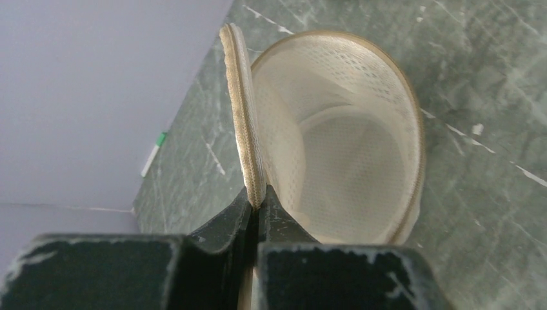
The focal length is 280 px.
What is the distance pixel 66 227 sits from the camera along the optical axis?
0.56m

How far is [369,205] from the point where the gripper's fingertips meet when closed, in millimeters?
157

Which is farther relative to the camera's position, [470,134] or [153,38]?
[153,38]

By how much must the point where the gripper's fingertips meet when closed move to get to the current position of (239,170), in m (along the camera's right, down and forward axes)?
(-0.043, 0.003, 0.264)

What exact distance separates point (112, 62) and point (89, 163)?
8.69 inches

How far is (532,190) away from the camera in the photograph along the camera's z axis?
0.19 meters

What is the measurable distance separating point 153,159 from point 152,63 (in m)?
0.21

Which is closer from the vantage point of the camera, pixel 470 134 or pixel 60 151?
pixel 470 134

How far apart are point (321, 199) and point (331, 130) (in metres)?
0.07

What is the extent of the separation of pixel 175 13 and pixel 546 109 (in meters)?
0.50

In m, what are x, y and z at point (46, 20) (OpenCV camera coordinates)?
(-0.328, -0.197, 0.399)

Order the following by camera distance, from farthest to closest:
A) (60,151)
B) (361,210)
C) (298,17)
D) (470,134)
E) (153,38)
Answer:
1. (60,151)
2. (153,38)
3. (298,17)
4. (361,210)
5. (470,134)

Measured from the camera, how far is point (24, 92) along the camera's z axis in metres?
0.44

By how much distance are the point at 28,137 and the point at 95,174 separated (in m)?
0.14

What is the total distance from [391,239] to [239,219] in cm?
18.6

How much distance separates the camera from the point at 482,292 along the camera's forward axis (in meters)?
0.20

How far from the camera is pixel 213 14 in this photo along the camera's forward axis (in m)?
0.51

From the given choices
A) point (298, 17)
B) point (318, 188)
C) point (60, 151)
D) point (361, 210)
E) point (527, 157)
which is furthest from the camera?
point (60, 151)

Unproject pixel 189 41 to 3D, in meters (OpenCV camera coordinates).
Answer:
(-0.155, -0.214, 0.514)

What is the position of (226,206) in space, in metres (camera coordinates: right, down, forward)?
(-0.071, 0.075, 0.422)

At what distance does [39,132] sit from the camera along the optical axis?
1.582 ft

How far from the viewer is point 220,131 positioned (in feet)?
1.52

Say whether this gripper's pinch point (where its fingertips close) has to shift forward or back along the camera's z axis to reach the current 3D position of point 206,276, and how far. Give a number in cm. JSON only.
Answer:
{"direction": "back", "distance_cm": 10.4}

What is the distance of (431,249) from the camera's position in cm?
22.9

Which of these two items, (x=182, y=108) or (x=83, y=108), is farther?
(x=182, y=108)

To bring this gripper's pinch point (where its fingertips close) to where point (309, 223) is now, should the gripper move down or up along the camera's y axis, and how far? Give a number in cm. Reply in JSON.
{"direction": "down", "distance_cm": 5.6}

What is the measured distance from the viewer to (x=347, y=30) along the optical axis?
32.2 cm
